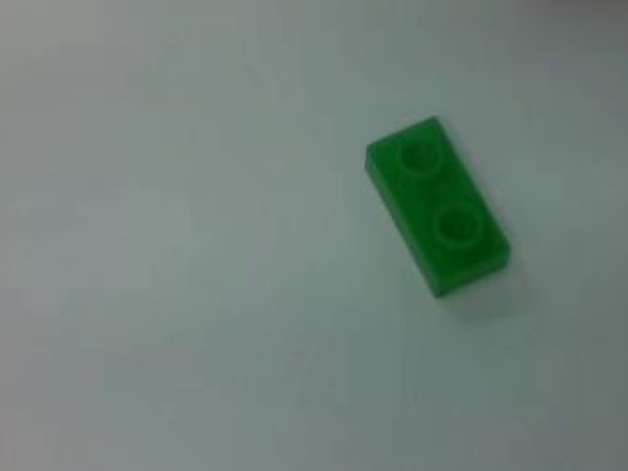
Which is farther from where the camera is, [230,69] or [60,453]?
[230,69]

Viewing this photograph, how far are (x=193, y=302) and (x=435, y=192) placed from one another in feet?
0.164

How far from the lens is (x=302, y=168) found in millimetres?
217

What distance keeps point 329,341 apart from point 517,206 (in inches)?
1.81

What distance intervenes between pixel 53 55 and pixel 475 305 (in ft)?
0.328

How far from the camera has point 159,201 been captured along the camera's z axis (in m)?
0.214

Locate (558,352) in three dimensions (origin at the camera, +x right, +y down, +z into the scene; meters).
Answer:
(0.045, 0.022, 0.202)

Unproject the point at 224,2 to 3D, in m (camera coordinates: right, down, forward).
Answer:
(-0.019, -0.049, 0.232)

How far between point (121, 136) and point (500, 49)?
0.261 ft

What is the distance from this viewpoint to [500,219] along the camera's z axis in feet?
0.695

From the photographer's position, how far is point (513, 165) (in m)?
0.217

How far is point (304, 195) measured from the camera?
0.703ft

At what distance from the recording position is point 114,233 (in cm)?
21.2

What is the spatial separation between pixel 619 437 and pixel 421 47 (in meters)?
0.088

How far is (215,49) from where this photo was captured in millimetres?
227

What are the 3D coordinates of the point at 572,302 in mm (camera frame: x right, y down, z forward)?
(49, 13, 206)

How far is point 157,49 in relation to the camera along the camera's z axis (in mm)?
227

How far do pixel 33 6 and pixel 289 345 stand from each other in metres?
0.091

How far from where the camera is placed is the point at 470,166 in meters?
0.217
